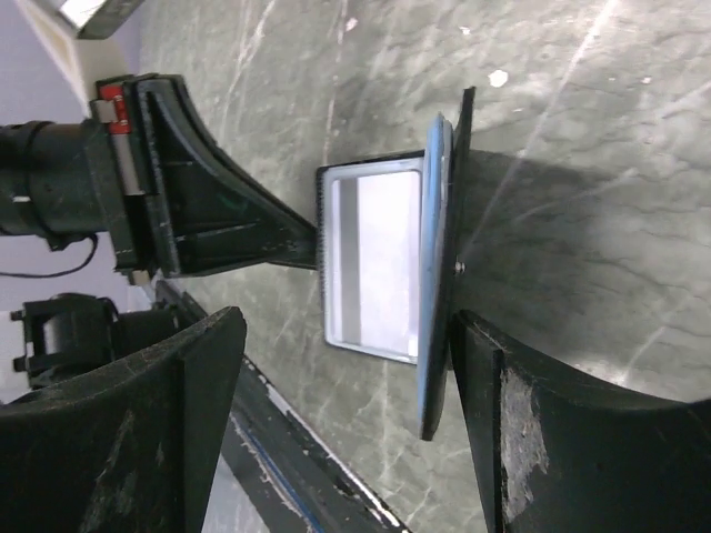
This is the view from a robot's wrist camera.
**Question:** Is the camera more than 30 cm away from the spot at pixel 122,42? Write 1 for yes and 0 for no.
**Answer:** 1

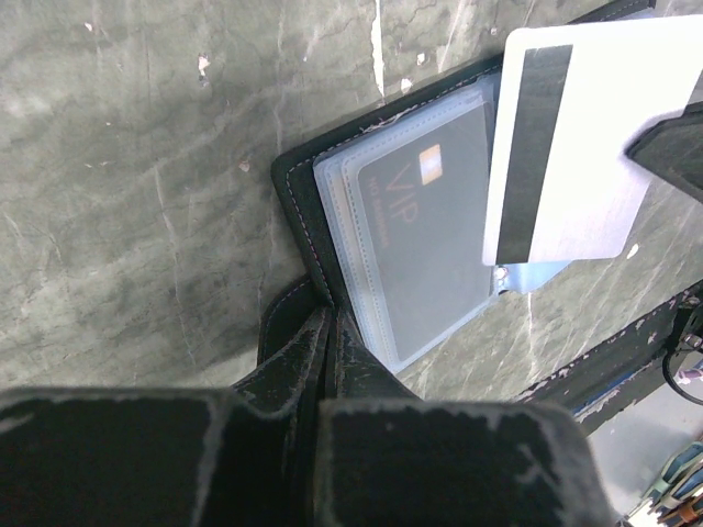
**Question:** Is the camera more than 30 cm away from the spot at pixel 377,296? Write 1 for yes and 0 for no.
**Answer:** 0

